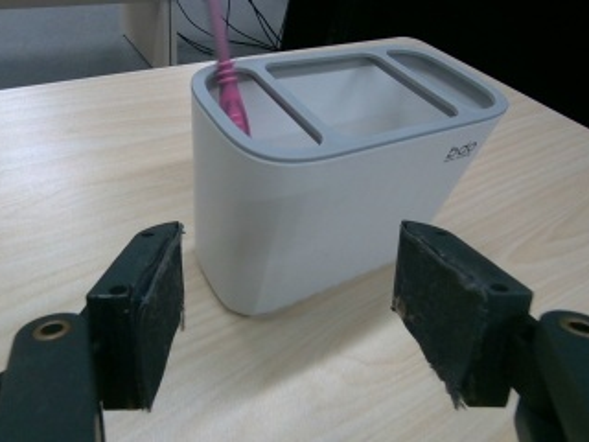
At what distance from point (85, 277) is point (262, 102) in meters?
0.139

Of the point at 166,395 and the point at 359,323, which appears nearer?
the point at 166,395

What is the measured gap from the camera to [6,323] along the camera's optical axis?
0.189m

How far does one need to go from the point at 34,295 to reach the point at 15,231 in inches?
2.06

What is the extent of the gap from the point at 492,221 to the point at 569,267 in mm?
59

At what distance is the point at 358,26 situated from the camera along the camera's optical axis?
119.3 centimetres

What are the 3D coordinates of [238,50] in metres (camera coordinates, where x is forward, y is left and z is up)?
(1.848, 0.265, 0.796)

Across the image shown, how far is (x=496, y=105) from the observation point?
0.668 feet

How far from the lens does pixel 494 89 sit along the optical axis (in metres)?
0.218

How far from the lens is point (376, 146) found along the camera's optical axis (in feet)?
0.533

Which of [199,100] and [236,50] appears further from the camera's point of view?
[236,50]

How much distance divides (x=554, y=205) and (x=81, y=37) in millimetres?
2061

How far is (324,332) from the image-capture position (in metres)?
0.226

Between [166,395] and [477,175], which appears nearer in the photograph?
[166,395]

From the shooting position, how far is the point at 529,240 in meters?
0.321

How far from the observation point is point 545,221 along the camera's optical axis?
342 millimetres

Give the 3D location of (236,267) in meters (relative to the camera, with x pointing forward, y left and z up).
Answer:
(0.194, 0.029, -0.023)

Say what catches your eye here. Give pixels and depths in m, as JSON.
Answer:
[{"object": "holder", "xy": [330, 194], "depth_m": 0.170}]
